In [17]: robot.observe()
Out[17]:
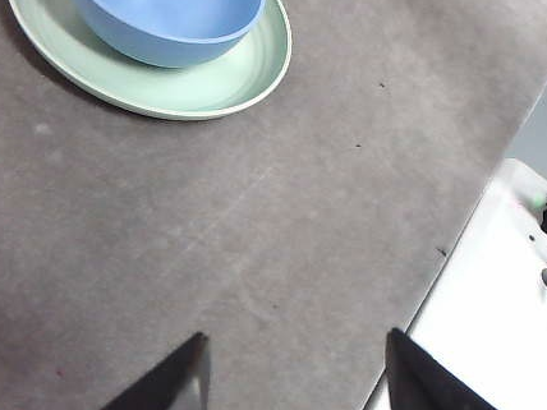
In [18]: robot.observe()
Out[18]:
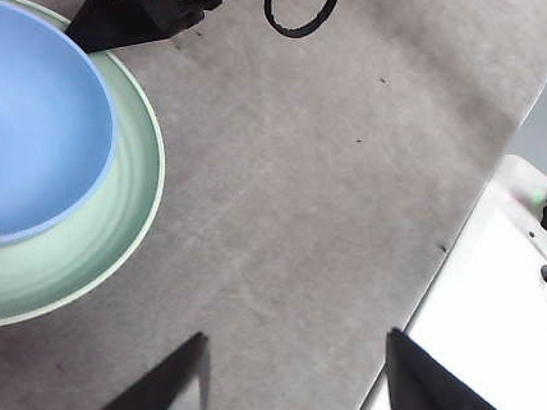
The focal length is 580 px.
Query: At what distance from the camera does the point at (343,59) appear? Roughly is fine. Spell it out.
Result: Fifty centimetres
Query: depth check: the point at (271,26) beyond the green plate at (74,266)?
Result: Yes
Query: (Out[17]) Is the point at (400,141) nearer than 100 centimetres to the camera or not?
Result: Yes
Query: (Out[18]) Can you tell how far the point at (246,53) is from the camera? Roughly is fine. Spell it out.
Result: Forty-five centimetres
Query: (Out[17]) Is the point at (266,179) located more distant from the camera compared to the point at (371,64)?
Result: No
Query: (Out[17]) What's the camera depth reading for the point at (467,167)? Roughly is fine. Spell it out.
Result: Fifty centimetres
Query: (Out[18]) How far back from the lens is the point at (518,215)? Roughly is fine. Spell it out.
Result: Forty-nine centimetres
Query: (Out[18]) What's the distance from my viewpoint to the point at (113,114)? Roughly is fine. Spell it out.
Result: Thirty-one centimetres
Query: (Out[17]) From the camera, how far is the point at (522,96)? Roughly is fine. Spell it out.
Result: Fifty-nine centimetres
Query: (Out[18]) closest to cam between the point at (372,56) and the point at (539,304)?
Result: The point at (539,304)
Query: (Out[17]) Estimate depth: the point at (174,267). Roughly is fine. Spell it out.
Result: Thirty-five centimetres
